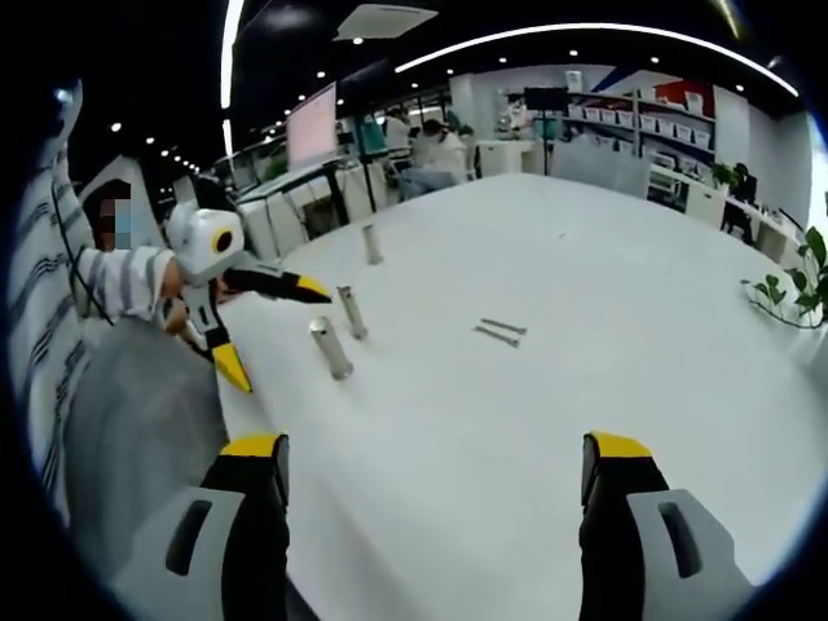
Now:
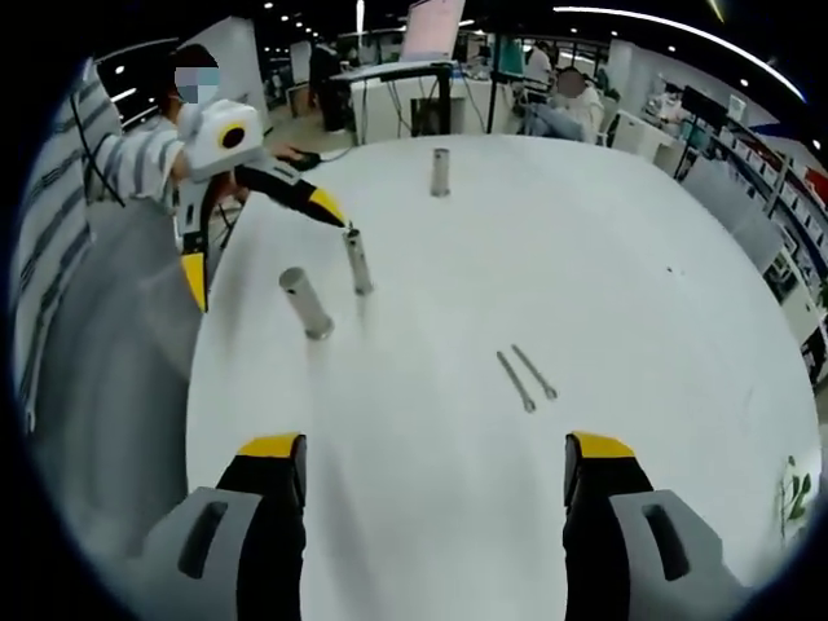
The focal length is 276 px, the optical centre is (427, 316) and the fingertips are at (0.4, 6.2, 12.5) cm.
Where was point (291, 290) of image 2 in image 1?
[323, 331]
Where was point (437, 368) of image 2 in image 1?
[442, 352]
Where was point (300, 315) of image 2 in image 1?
[327, 360]
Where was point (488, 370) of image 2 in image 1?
[474, 339]
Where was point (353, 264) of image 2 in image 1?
[350, 315]
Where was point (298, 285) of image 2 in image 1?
[327, 326]
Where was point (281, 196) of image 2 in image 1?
[270, 289]
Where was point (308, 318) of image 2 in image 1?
[334, 362]
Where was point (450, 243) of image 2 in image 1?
[404, 287]
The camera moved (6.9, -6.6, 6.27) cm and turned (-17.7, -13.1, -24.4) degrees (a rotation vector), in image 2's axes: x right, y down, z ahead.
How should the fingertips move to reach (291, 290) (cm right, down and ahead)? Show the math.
In image 1: (323, 331)
Lens distortion: small
Corrected for the turn = (323, 331) rotated by (17.7, 13.1, 24.4) degrees = (407, 216)
Parallax in x = 407 − 291 = 116 px
Pixels from centre = 407 − 427 = -20 px
Depth = (focal length × move right − pixels from centre × move ahead) / parallax = (276 × 6.9 − (-20) × 6.27) / 116 = (1904.4 − (-125.4)) / 116 = 2029.8 / 116 = 17.5 cm
Right of the camera ≈ -9.5 cm
Down from the camera ≈ -1.8 cm
From the fingertips = (right, down, depth) − fingertips = (-9.5, -1.8, 17.5) − (0.4, 6.2, 12.5) = (-9.9, -8.0, 5.0) cm
Between the fingers? no
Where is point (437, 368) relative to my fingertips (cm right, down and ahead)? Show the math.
In image 1: (442, 352)
Lens distortion: small
Corrected for the turn = (442, 352) rotated by (17.7, 13.1, 24.4) degrees = (507, 285)
Parallax in y = 285 − 368 = -83 px
Pixels from centre = 285 − 316 = -31 px
Depth = (focal length × move down − pixels from centre × move ahead) / parallax = (276 × (-6.6) − (-31) × 6.27) / (-83) = (-1821.6 − (-194.37)) / (-83) = -1627.23 / (-83) = 19.6 cm
Right of the camera = (x − centre x) × depth / focal length = (437 − 427) × 19.6 / 276 = 0.7 cm
Down from the camera = (y − centre y) × depth / focal length = (368 − 316) × 19.6 / 276 = 3.7 cm
From the fingertips = (right, down, depth) − fingertips = (0.7, 3.7, 19.6) − (0.4, 6.2, 12.5) = (0.3, -2.5, 7.1) cm
Between the fingers? no
